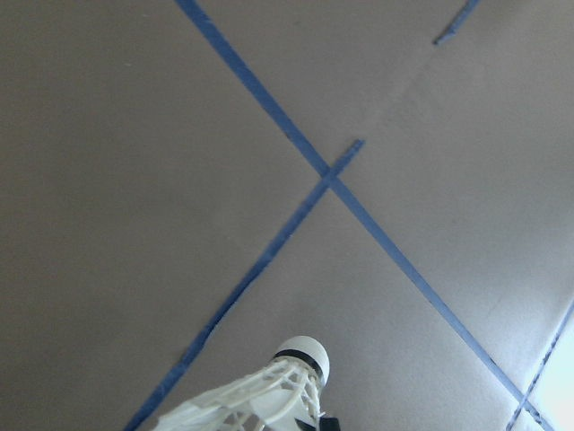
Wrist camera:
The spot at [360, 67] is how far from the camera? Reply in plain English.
Seen from the camera, the spot at [360, 67] lies at a depth of 0.310 meters.
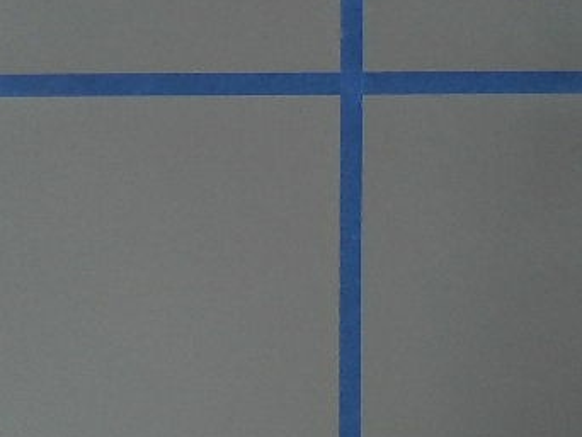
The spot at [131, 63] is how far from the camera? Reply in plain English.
Seen from the camera, the spot at [131, 63] lies at a depth of 0.368 meters.
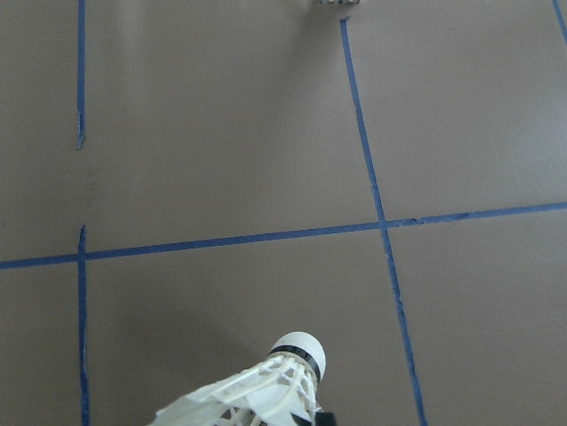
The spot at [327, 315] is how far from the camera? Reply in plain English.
Seen from the camera, the spot at [327, 315] lies at a depth of 0.530 meters.
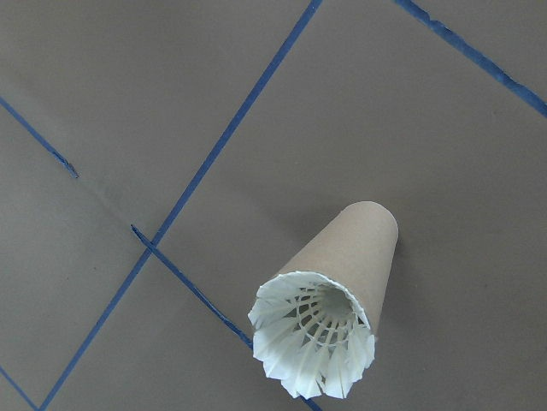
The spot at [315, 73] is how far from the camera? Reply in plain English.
Seen from the camera, the spot at [315, 73] lies at a depth of 0.409 meters.
